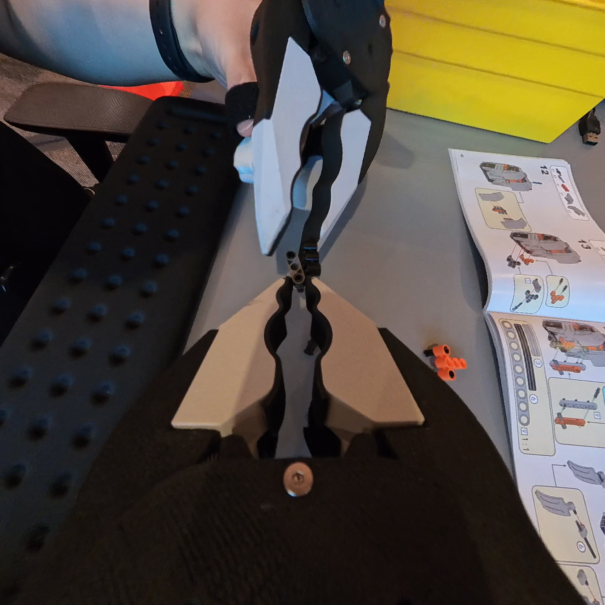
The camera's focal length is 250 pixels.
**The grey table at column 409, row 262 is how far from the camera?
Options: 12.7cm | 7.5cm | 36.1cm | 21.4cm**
21.4cm

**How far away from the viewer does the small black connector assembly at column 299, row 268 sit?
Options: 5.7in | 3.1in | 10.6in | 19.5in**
5.7in

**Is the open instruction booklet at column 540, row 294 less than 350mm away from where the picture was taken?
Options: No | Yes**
Yes

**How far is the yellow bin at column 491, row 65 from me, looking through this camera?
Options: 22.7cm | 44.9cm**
22.7cm

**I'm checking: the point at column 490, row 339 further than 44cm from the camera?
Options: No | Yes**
No

